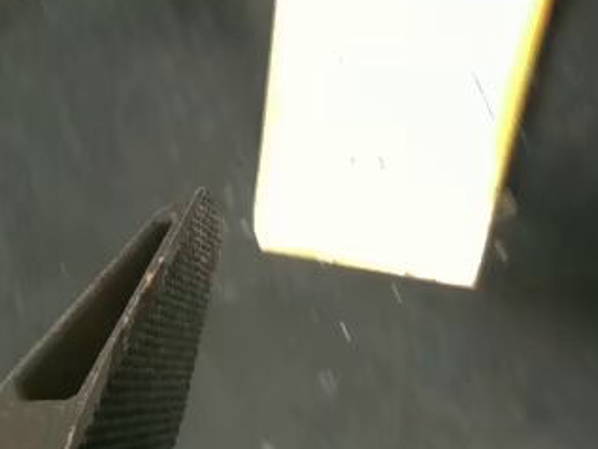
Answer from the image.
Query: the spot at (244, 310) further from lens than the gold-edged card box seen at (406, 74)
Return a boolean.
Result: True
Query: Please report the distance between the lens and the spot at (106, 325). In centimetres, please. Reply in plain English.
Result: The camera is separated from the spot at (106, 325) by 9.2 centimetres.
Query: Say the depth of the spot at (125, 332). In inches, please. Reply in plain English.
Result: The range from the camera to the spot at (125, 332) is 3.4 inches.
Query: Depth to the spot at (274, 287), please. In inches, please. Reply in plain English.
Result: The range from the camera to the spot at (274, 287) is 7.5 inches.
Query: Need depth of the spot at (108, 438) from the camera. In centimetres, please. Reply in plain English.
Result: The spot at (108, 438) sits 8.0 centimetres from the camera.
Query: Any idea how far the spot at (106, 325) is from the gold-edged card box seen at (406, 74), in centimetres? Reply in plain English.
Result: The 3D distance between the spot at (106, 325) and the gold-edged card box seen at (406, 74) comes to 8.7 centimetres.
